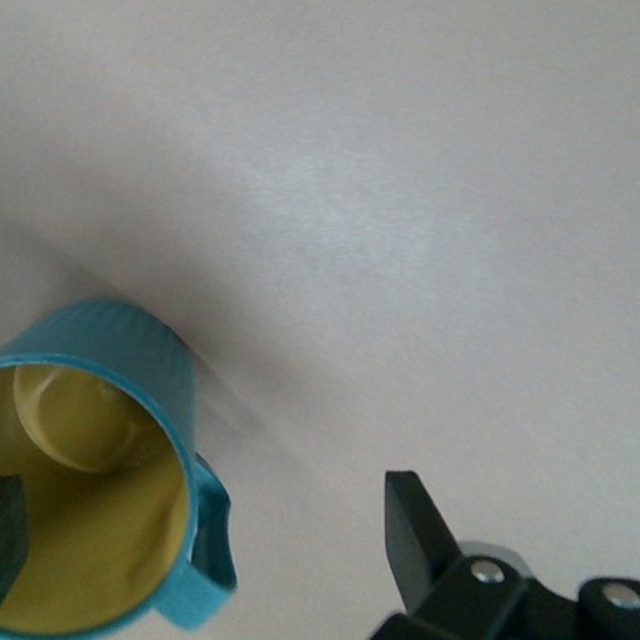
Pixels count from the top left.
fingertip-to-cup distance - 0.097 m
